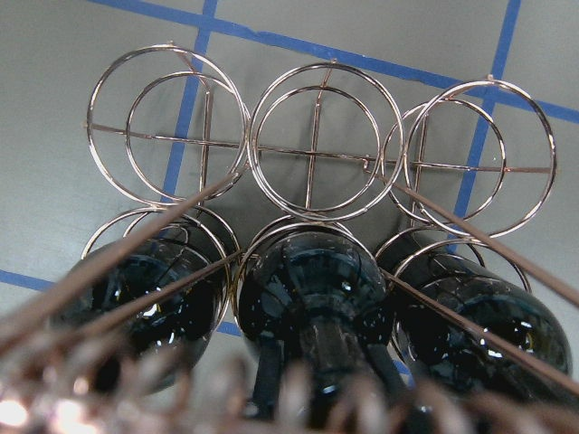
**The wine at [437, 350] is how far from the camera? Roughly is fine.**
roughly 197mm

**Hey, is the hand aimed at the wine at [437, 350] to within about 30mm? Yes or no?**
no

